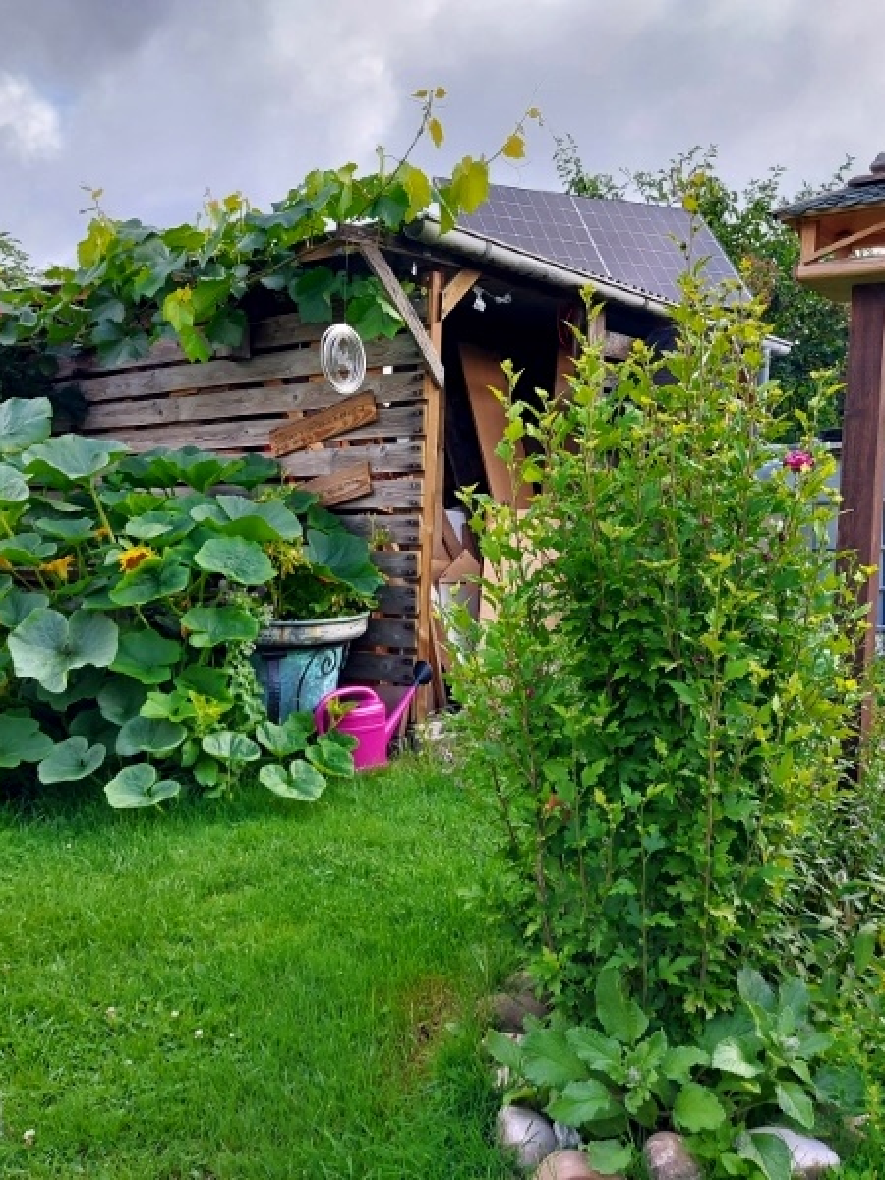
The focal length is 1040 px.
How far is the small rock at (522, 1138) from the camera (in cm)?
170.5
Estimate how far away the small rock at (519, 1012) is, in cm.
206.4
